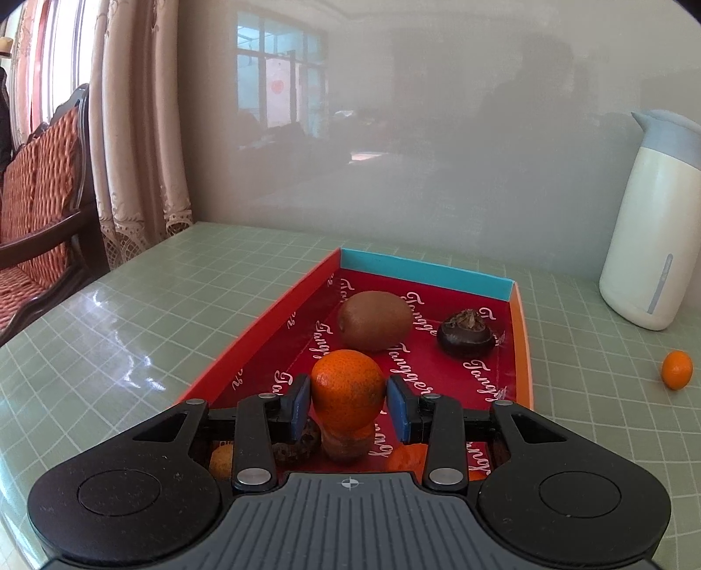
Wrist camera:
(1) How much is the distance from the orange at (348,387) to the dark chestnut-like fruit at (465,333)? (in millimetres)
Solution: ~147 mm
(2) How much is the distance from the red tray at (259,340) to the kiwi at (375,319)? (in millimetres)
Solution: ~87 mm
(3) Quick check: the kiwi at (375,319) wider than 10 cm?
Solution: no
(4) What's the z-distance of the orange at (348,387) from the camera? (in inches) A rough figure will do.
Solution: ~5 in
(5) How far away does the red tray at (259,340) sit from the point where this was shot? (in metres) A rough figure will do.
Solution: ~0.20 m
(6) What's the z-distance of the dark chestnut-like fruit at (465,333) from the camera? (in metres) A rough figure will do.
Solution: ~0.24 m
